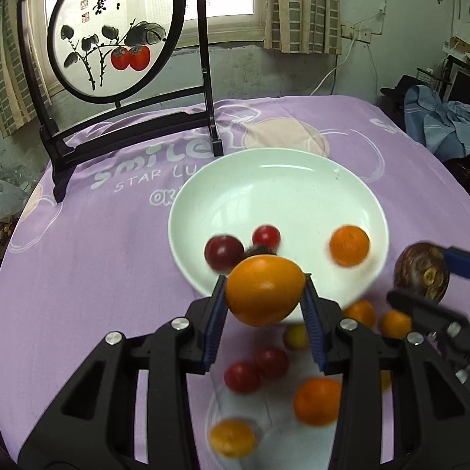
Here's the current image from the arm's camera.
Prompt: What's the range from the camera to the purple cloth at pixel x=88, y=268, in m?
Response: 0.228 metres

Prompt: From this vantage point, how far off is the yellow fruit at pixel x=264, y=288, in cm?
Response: 9.6 centimetres

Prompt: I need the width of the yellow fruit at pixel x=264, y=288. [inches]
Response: 1.4 inches

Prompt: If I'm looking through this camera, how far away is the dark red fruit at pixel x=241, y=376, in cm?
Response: 15.2 centimetres

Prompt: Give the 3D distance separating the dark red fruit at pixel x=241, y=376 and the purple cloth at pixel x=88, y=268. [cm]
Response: 23.0 centimetres

